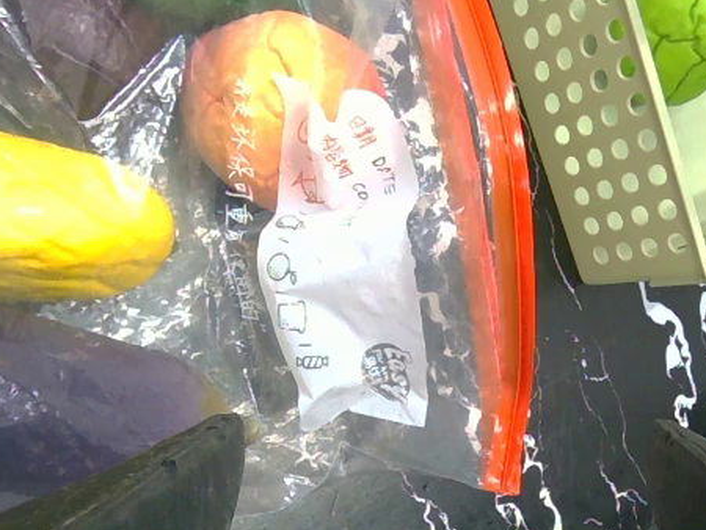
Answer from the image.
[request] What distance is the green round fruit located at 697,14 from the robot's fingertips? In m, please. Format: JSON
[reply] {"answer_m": 0.259}
